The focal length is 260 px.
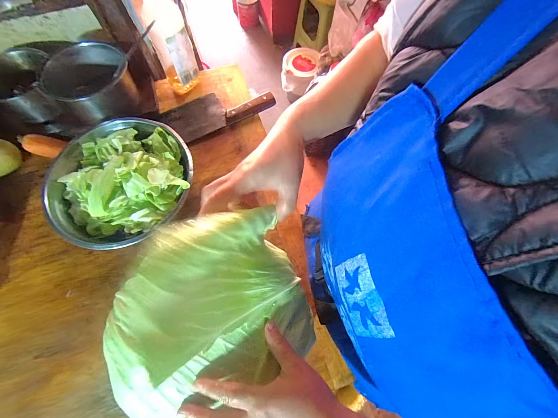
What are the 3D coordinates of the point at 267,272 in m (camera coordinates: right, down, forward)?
(-0.015, 0.085, 0.341)

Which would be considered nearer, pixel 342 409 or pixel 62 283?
pixel 342 409

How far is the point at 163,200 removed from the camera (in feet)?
1.439

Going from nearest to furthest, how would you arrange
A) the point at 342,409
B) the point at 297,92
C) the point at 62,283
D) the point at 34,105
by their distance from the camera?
1. the point at 342,409
2. the point at 62,283
3. the point at 34,105
4. the point at 297,92

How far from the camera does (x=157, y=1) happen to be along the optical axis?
442 mm

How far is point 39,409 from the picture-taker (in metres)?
0.366

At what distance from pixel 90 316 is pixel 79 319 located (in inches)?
0.69

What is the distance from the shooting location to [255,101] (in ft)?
1.799

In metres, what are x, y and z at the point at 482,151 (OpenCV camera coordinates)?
(0.110, -0.031, 0.139)

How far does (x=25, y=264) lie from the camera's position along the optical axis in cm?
43.8

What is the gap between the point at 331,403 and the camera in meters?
0.261

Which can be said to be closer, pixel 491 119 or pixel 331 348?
pixel 491 119

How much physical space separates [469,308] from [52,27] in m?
0.778

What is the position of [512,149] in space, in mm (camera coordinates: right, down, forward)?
(114, -29, 126)

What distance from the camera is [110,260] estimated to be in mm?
444

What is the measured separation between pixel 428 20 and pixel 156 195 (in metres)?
0.418

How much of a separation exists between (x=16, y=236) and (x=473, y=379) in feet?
2.140

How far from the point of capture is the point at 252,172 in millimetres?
291

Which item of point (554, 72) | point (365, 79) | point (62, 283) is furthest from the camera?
point (62, 283)

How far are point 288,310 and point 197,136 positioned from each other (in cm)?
38.9

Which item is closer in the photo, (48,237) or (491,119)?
(491,119)

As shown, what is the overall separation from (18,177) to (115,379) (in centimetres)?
44.2

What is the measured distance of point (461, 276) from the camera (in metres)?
0.139
